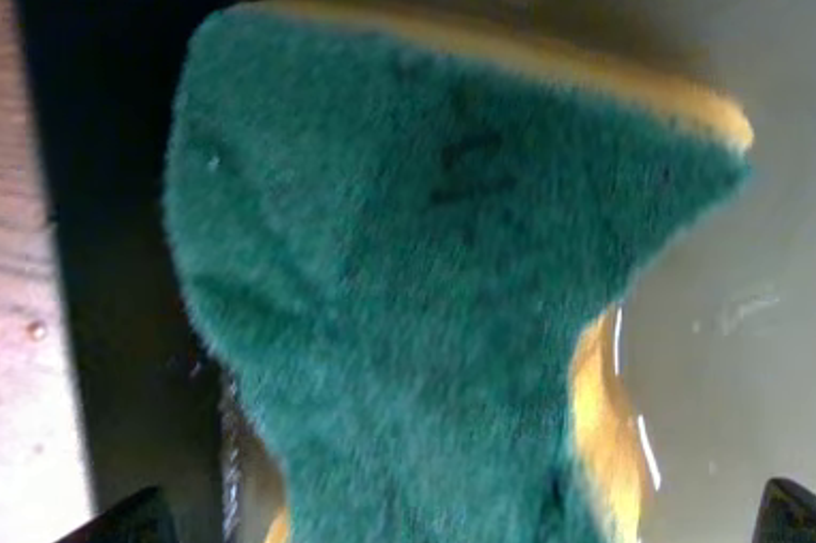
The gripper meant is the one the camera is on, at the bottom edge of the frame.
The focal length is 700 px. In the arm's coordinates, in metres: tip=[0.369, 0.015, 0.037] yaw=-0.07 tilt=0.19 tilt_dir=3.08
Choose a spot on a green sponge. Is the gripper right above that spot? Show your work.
Green sponge: at (424, 199)
Spot straight below the gripper: (479, 467)
Error right in the picture ≈ -0.008 m
Error up in the picture ≈ 0.043 m
Picture right, in the arm's axes = (cos(yaw), sin(yaw)) = (cos(-0.07), sin(-0.07)) = (0.998, -0.070)
Picture up, in the arm's axes = (-sin(yaw), cos(yaw)) = (0.070, 0.998)
Move = error right * picture right + error up * picture up = -0.008 * (0.998, -0.070) + 0.043 * (0.070, 0.998) = (-0.005, 0.043) m
Goal = tip + move = (0.369, 0.015) + (-0.005, 0.043) = (0.364, 0.058) m
Length of the move = sqrt((-0.005)^2 + 0.043^2) = 0.043 m
Lined up (within 0.02 m)? 0.043 >= 0.02, so no
